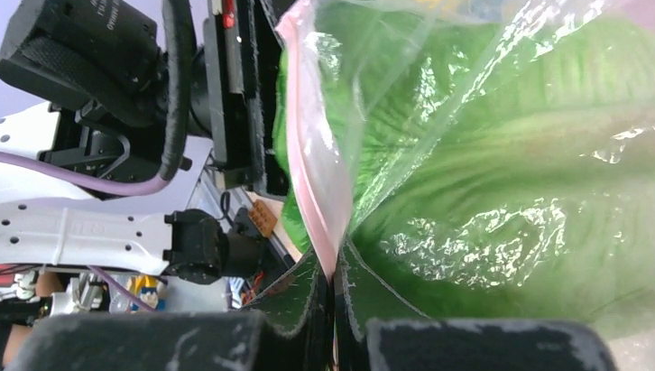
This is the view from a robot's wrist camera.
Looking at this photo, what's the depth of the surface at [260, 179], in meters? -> 0.192
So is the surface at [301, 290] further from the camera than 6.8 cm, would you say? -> yes
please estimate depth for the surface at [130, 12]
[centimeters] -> 21.4
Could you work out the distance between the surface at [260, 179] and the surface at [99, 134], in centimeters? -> 14.9
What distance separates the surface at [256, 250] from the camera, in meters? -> 0.577
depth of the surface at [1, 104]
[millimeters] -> 605
